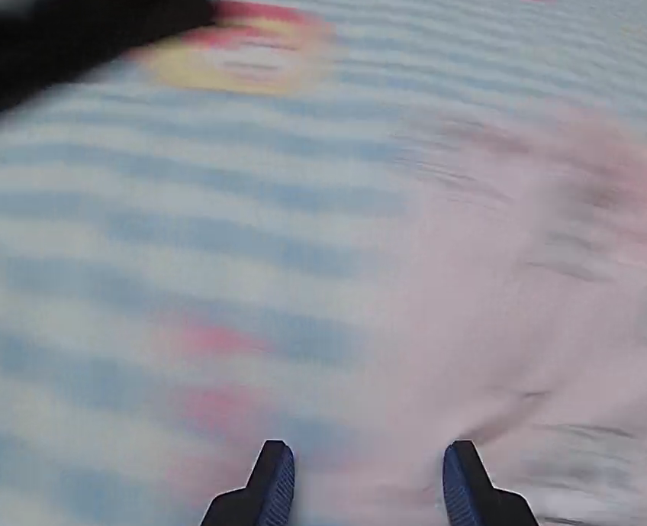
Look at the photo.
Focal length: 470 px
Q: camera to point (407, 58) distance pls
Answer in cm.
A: 22.6 cm
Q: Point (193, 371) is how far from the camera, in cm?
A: 11.8 cm
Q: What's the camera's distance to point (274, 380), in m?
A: 0.119 m
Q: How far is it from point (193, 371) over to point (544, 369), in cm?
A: 10.2 cm
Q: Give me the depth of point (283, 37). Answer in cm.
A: 22.5 cm
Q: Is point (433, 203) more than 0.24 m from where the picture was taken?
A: Nope
